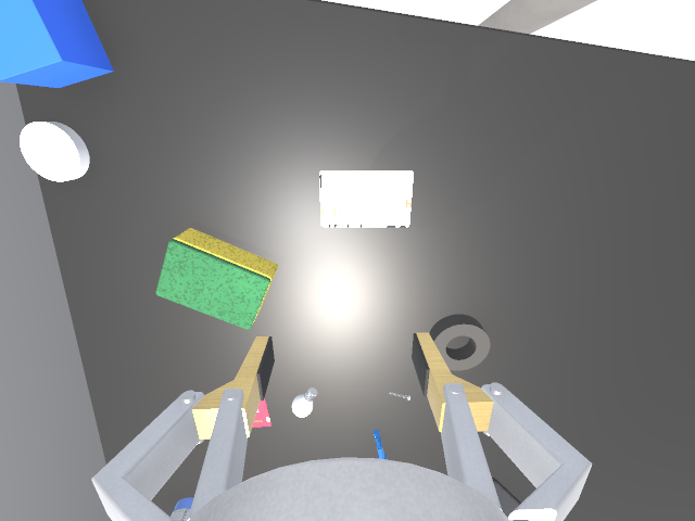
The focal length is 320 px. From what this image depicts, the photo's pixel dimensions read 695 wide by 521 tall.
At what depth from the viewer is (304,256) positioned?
330 mm

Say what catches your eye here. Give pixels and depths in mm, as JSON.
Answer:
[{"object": "sponge", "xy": [215, 278], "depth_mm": 297}, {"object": "bulb", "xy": [304, 403], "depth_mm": 382}, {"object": "card", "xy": [366, 198], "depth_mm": 304}, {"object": "cap", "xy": [54, 151], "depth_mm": 282}, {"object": "block", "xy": [49, 43], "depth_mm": 216}, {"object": "bolt", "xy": [379, 445], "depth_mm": 422}]

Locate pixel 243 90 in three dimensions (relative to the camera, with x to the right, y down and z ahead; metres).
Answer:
(-0.087, -0.142, 0.271)

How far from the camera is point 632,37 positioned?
0.421 metres

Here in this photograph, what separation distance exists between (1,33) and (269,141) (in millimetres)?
181

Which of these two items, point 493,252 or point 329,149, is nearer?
point 329,149

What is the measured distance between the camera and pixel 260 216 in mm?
314

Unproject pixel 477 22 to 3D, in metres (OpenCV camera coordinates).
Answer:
(0.180, -0.331, 0.450)

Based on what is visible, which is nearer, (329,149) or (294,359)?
(329,149)

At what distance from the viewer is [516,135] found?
0.280m

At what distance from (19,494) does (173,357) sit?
71.4 cm

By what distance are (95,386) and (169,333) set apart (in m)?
0.139

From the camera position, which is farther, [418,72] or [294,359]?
[294,359]

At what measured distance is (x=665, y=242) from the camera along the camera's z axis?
0.316 meters

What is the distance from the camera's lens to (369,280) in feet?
1.112

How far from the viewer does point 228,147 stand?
0.948ft

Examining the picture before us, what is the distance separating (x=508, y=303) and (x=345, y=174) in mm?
220

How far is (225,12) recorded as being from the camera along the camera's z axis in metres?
0.250
